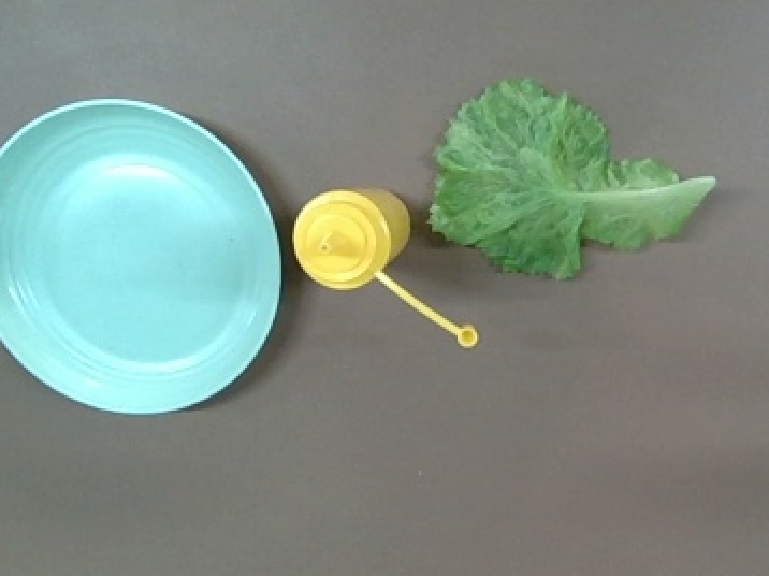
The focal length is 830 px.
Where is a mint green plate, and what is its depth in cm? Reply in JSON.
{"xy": [121, 237], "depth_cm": 53.9}
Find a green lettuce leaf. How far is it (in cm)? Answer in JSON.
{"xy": [531, 183], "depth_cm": 51.9}
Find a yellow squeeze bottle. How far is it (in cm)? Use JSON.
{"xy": [351, 233], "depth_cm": 39.5}
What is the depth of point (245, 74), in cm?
52.2
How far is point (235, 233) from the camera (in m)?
0.54
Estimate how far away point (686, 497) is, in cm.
58.1
